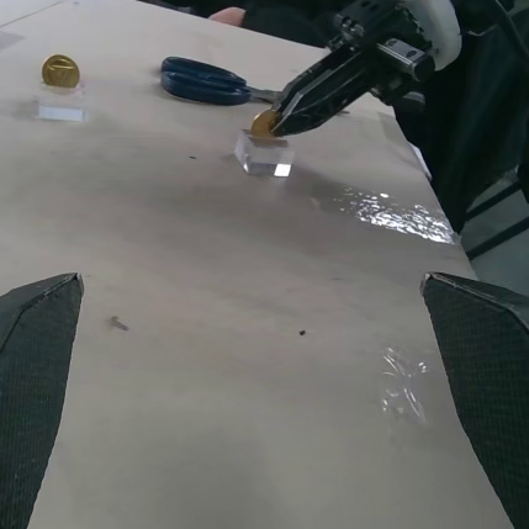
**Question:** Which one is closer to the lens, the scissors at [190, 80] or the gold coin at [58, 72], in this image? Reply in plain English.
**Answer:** Going with the gold coin.

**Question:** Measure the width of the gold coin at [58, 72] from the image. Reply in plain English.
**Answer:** Just about 22 millimeters.

